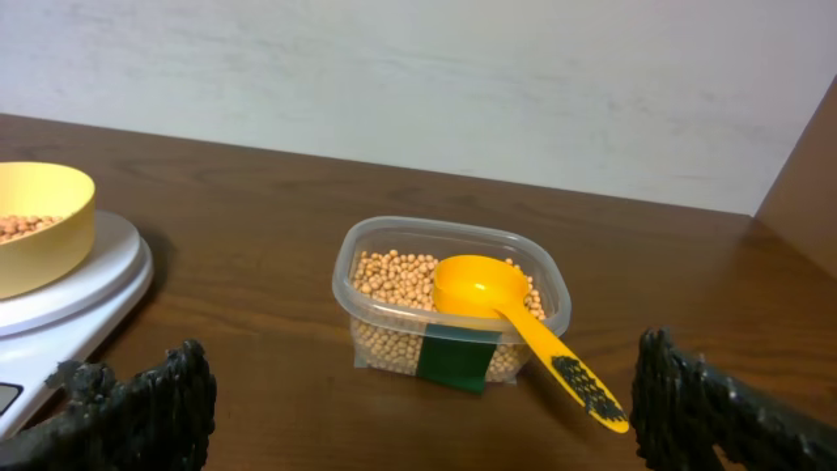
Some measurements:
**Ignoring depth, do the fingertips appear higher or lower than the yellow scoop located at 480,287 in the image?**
Lower.

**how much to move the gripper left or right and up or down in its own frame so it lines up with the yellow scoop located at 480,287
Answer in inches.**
Right: 1.7 inches; down: 3.2 inches.

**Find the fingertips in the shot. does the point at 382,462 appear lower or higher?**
Lower.

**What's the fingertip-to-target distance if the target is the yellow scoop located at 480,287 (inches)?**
7.8 inches.

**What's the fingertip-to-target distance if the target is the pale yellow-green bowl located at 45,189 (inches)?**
14.1 inches.

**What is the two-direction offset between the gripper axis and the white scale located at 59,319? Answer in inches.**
Left: 9.0 inches; down: 3.6 inches.

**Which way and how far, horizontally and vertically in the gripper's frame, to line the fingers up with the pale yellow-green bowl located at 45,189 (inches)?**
Left: 10.9 inches; down: 1.2 inches.

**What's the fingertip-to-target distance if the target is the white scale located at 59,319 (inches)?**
11.3 inches.

